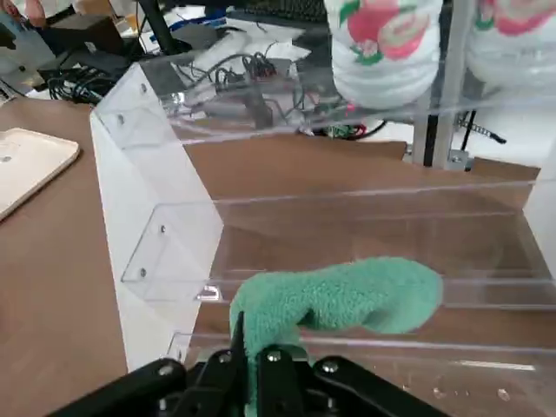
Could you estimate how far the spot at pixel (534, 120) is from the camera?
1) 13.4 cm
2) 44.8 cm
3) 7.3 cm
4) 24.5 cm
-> 2)
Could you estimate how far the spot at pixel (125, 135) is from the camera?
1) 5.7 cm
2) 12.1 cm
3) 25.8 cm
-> 3)
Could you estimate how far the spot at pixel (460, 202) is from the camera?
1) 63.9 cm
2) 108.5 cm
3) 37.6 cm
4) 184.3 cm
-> 3)
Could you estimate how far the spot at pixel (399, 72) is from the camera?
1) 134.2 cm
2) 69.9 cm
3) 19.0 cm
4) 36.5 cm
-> 3)
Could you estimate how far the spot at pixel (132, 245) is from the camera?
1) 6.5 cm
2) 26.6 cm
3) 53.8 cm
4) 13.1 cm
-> 2)
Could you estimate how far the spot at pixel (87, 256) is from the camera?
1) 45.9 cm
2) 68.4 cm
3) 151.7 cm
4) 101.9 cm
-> 1)
